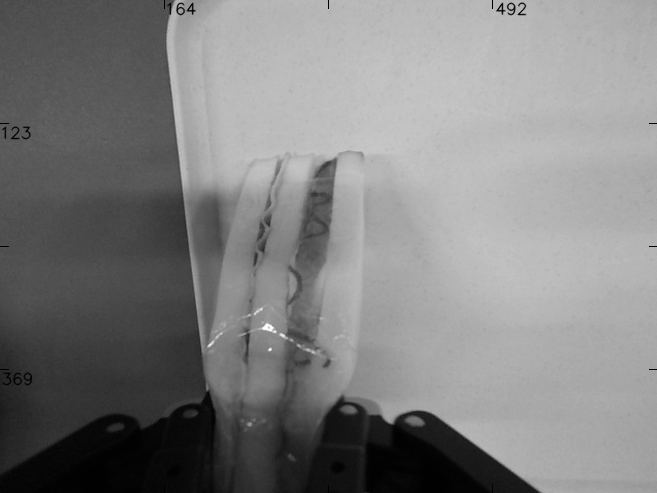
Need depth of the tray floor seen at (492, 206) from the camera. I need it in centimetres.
18.0 cm.
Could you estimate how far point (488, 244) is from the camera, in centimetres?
18.4 cm.
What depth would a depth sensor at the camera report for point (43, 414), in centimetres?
22.5 cm.
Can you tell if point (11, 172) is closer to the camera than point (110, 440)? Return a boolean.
False
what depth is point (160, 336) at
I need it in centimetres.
20.9 cm.
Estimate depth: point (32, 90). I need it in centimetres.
18.2 cm.
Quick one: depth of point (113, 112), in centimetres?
18.2 cm.
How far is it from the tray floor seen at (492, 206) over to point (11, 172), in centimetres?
22.9 cm.
